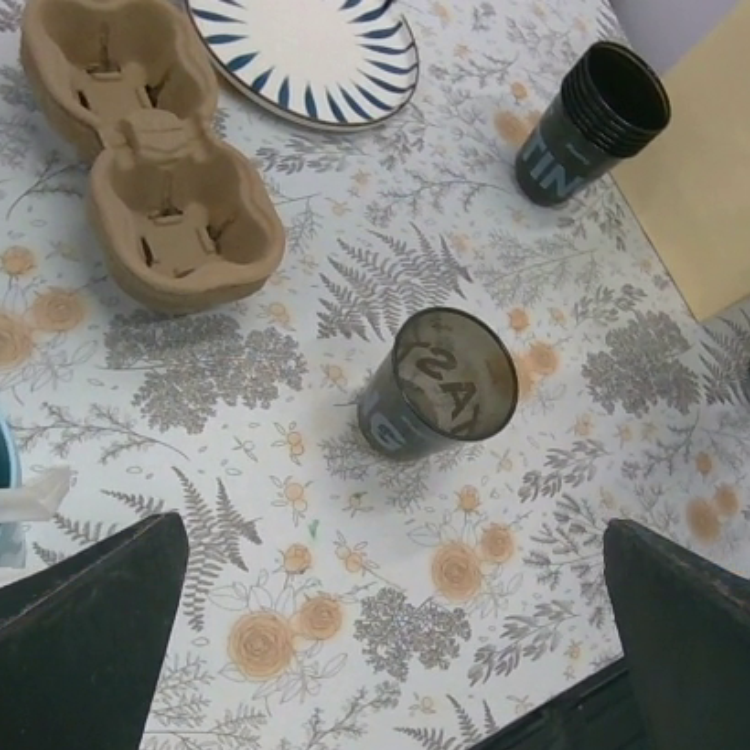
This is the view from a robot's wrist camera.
width (the cup @ (443,392)): 8.5 cm
the cup @ (443,392) camera range: 51.5 cm
